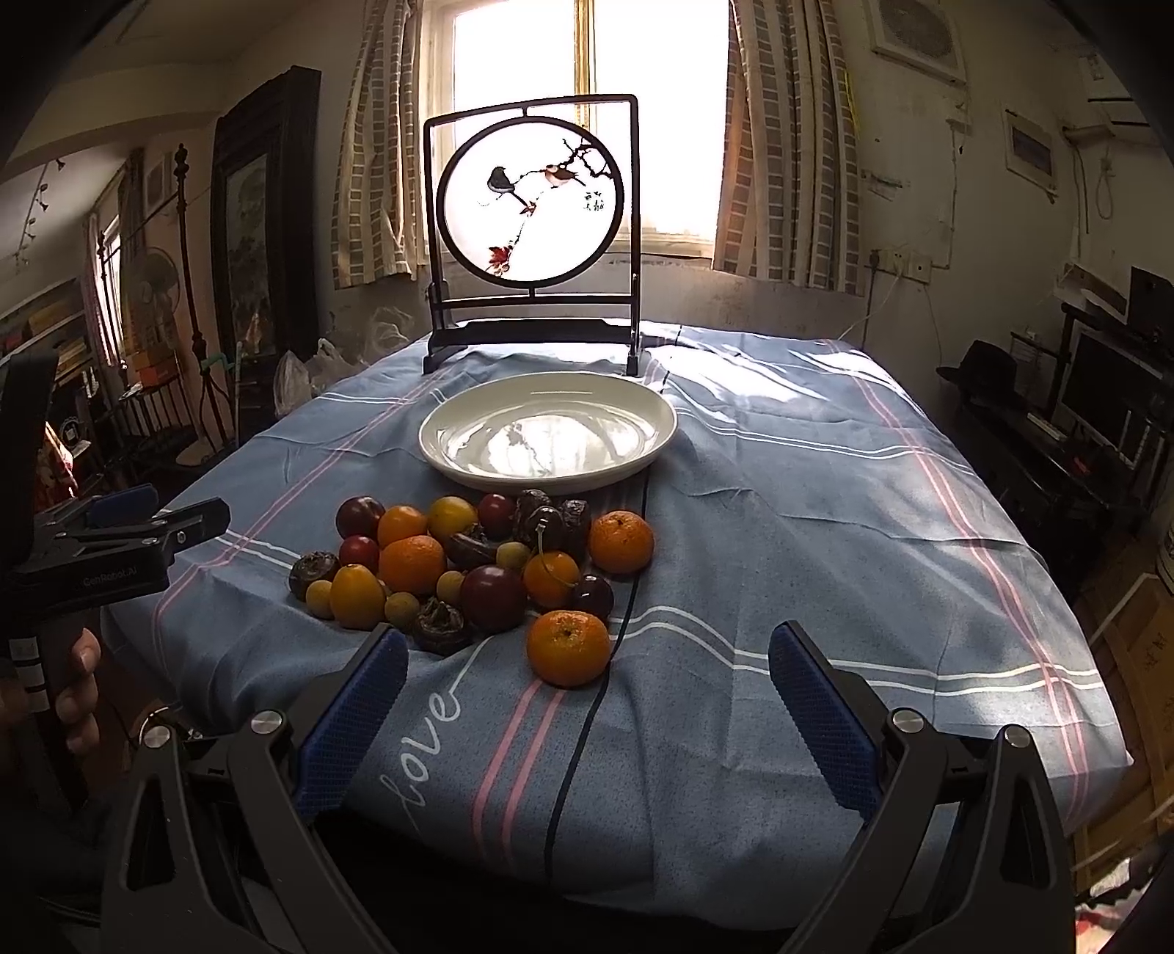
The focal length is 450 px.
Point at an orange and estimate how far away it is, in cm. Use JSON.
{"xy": [569, 647], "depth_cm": 21.6}
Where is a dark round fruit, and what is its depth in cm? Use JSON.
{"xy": [491, 591], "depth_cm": 24.9}
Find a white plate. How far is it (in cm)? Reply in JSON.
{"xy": [556, 432], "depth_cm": 47.1}
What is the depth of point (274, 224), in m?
1.158
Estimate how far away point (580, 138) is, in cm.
54.0
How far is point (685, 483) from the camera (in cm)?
38.5
